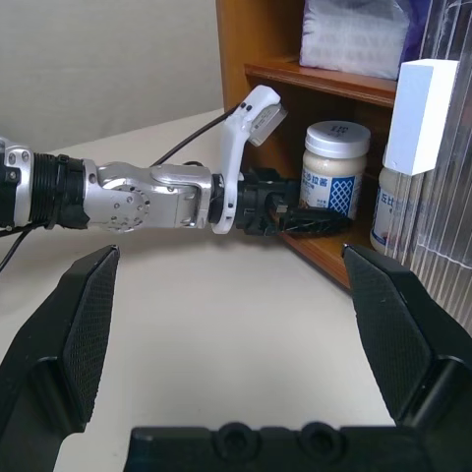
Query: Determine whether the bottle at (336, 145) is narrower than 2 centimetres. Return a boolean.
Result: false
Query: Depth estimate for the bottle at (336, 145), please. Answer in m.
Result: 0.317 metres or so.
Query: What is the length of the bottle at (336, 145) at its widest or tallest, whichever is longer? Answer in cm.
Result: 7.7 centimetres or so.
